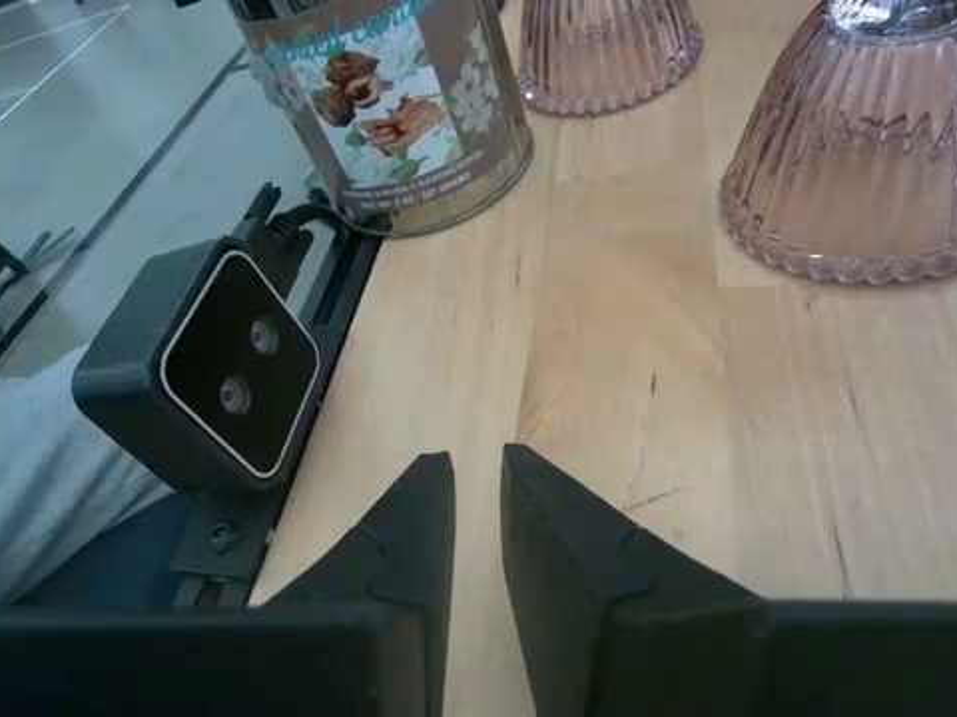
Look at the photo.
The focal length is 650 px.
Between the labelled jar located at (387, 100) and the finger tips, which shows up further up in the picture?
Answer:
The labelled jar located at (387, 100) is further up in the picture.
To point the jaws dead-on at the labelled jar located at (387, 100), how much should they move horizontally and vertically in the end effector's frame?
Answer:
It's 19 mm to the left and 60 mm up in the gripper's frame.
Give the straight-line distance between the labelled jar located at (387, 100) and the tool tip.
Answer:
124 mm, roughly.
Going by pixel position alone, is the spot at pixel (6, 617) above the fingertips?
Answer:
No.
